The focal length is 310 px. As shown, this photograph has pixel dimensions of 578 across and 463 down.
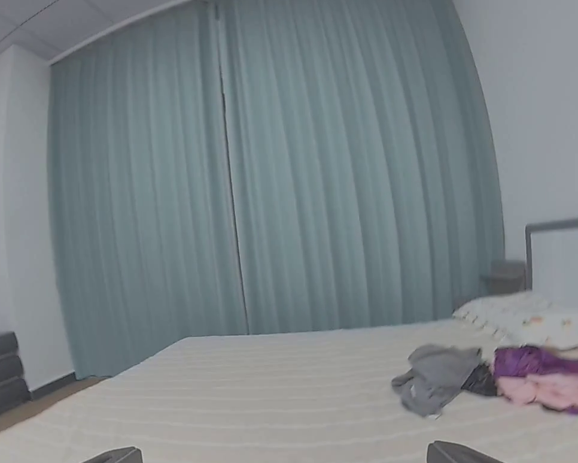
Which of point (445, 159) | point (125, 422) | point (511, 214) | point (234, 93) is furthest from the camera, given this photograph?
point (234, 93)

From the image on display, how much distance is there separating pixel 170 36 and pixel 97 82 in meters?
0.712

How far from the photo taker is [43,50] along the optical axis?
2.182 meters

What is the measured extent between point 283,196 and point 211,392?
1.330 m

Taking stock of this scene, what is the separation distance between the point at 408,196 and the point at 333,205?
0.464 m

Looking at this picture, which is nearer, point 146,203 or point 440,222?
point 440,222

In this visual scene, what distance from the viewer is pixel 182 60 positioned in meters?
2.141

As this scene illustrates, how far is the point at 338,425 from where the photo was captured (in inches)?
23.71

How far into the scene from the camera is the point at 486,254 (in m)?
1.778

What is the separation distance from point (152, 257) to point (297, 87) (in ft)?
4.927

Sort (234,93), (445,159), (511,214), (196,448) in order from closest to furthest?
(196,448), (511,214), (445,159), (234,93)

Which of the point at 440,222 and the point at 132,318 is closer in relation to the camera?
the point at 440,222

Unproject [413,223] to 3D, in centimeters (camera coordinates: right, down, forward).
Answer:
(75.4, -6.3, 184.4)

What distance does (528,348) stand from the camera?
2.065 feet

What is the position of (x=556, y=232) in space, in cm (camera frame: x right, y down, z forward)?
(124.1, -5.6, 119.5)

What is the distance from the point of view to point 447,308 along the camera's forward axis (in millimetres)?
1792

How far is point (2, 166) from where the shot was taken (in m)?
1.836

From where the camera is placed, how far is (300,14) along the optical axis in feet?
6.695

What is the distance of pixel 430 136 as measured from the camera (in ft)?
6.104

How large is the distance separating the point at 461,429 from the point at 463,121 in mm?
1889

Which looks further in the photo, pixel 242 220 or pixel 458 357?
pixel 242 220

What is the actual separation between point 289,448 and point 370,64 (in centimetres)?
215.1

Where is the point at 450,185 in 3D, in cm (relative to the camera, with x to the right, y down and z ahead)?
(99.1, -30.7, 183.0)
